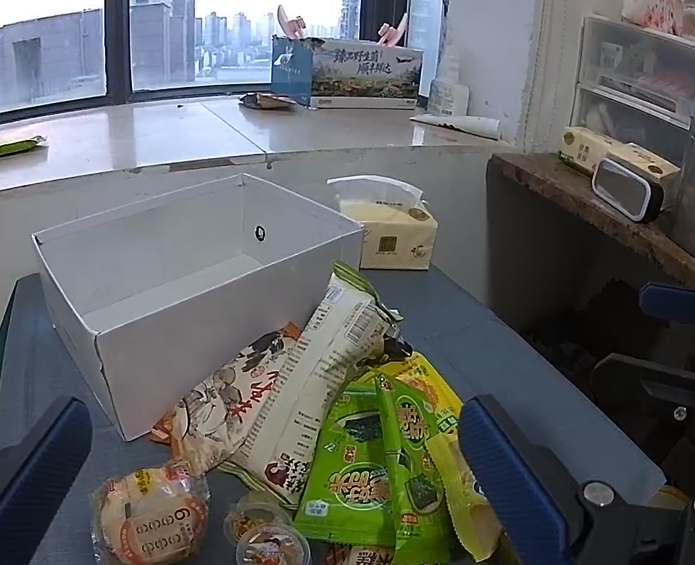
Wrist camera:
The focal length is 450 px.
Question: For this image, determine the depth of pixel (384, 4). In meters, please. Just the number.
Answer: 1.10

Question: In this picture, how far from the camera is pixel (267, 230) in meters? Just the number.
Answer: 0.57

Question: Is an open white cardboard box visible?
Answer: Yes

